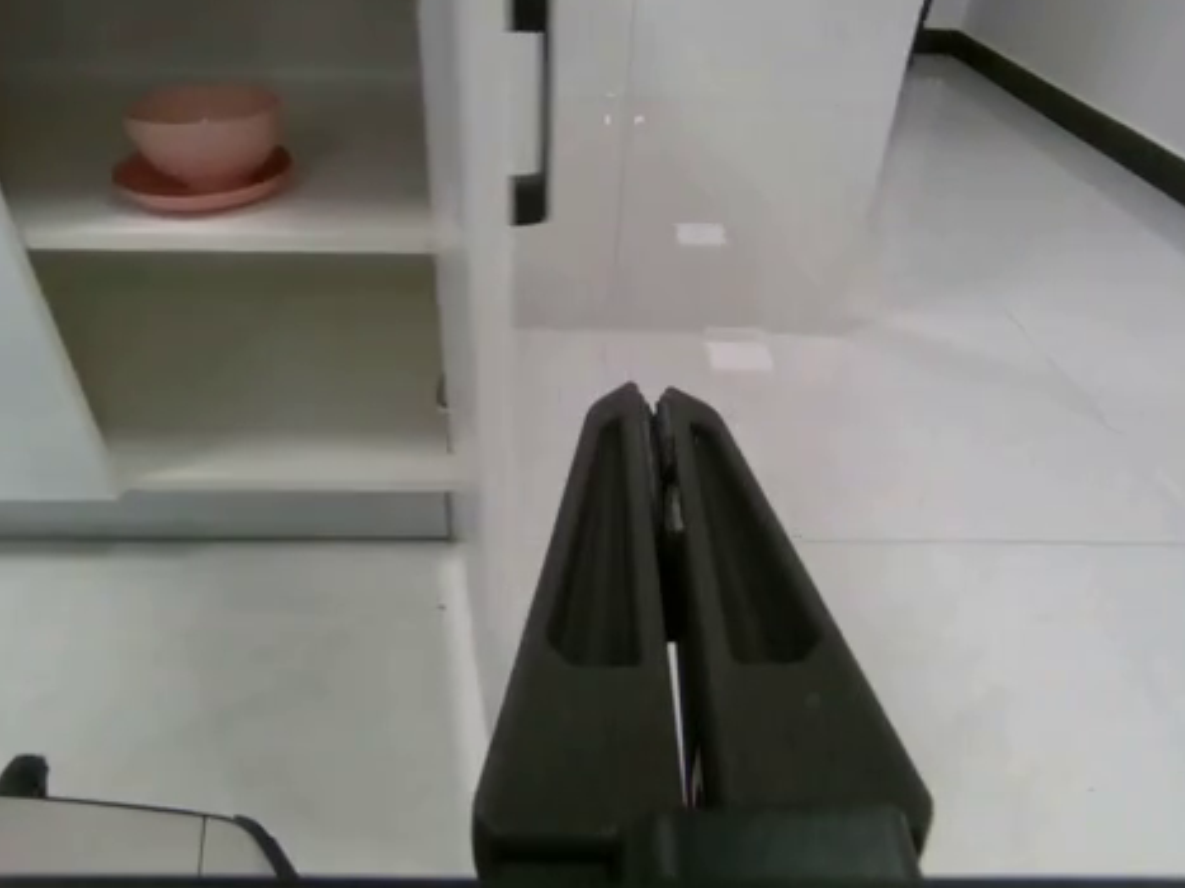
Prompt: Teleop here, how wide is the pink bowl near column 201, row 128 so I can set the jaws? Roughly is fine. Say it as you would aloud.
Response: One hundred twenty-eight millimetres.

